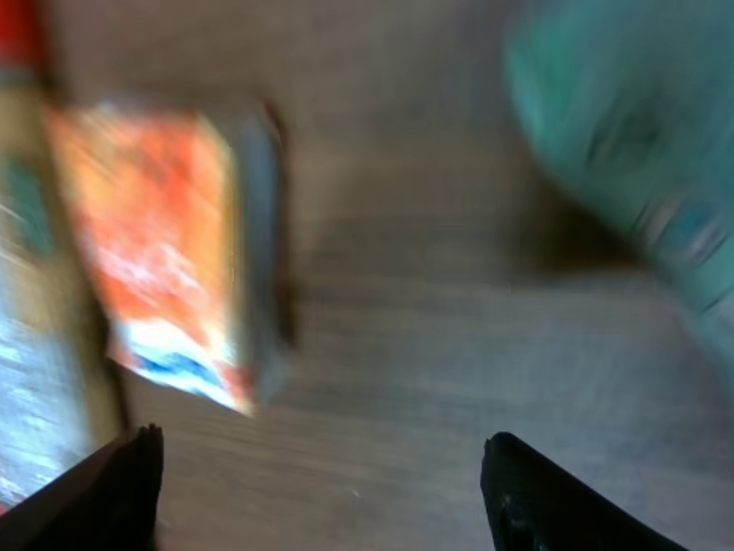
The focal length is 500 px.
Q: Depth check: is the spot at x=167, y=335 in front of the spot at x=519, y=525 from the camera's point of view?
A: no
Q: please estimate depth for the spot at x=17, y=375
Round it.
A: 16 cm
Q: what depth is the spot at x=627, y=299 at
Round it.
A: 12 cm
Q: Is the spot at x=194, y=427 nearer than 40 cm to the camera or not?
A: yes
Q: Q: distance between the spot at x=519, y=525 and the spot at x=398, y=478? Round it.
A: 9 cm
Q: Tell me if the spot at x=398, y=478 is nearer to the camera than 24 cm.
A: yes
